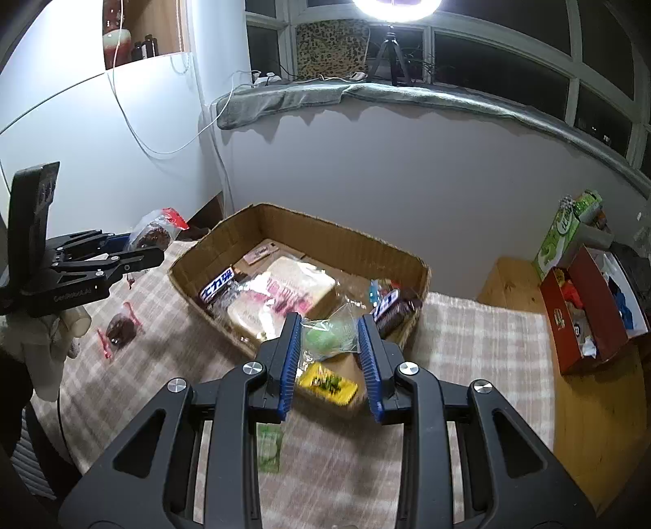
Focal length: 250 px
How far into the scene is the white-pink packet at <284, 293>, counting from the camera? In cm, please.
The white-pink packet at <284, 293> sits about 25.3 cm away.
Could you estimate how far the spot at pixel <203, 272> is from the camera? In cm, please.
I'd say 30.3 cm.
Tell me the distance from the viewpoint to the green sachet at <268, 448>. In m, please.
I'd estimate 0.169 m.
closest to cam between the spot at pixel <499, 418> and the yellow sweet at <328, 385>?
The spot at pixel <499, 418> sits closer.
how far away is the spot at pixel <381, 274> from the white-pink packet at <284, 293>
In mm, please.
Best guess: 114 mm.
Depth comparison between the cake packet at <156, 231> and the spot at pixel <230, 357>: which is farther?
It's the spot at pixel <230, 357>.
